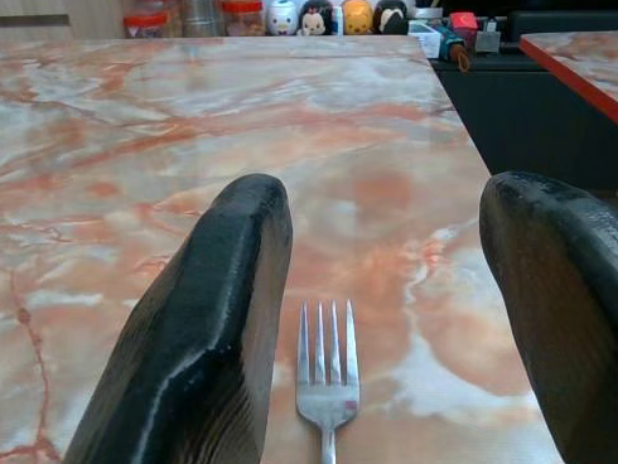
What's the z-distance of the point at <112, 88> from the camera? 601mm
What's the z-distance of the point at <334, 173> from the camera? 368mm
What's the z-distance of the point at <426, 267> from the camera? 259mm
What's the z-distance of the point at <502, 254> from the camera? 90mm
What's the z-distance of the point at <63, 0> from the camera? 1069mm
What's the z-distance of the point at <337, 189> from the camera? 346mm
